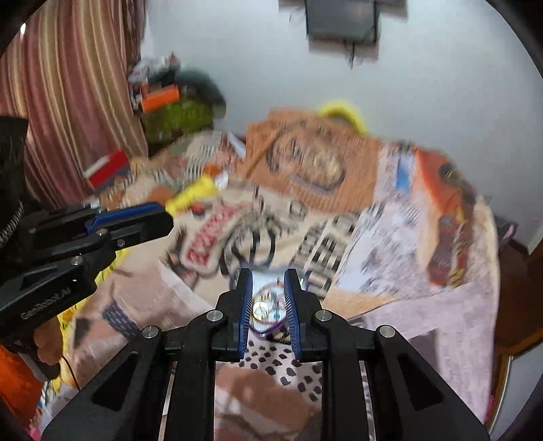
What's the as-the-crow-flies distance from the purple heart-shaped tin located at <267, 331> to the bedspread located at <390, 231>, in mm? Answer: The distance is about 272 millimeters.
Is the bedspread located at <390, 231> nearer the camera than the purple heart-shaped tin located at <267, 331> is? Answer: no
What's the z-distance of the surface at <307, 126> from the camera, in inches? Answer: About 21.5 inches from the camera.
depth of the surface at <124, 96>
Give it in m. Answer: It's 1.180 meters away.
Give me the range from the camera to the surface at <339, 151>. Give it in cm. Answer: Estimated at 55.2 centimeters.
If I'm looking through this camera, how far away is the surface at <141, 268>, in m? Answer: Around 0.322 meters.
